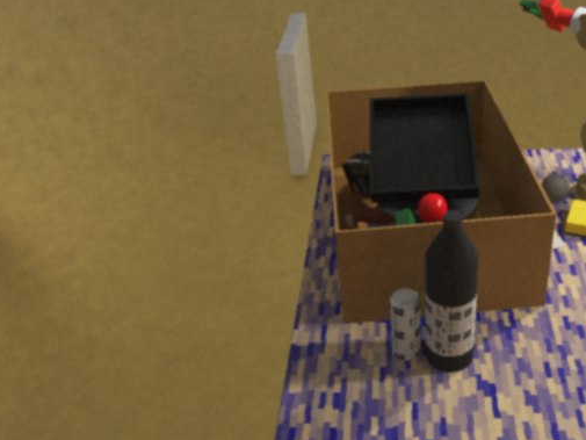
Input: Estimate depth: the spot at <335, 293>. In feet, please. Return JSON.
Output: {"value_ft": 4.8}
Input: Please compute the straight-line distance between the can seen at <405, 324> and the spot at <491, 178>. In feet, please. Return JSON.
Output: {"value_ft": 2.1}
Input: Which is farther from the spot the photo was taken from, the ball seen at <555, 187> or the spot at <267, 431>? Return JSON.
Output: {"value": "spot at <267, 431>"}
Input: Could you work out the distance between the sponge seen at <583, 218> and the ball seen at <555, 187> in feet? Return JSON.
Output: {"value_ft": 0.4}
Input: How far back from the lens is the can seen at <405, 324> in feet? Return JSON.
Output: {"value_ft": 4.0}
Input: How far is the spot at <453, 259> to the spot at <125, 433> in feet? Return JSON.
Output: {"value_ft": 4.6}
